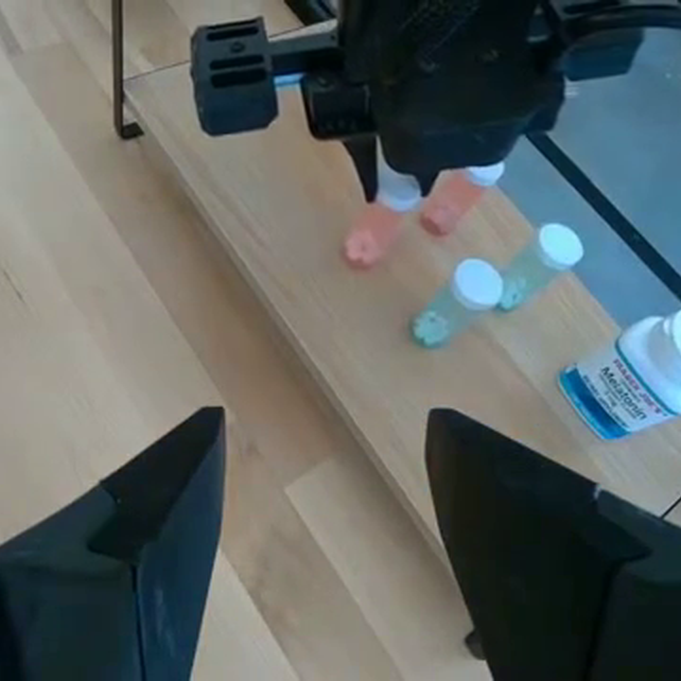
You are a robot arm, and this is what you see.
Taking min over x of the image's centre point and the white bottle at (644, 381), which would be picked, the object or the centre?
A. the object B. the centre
B. the centre
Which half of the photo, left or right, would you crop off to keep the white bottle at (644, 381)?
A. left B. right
A. left
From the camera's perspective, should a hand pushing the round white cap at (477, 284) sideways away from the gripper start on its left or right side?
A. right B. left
B. left
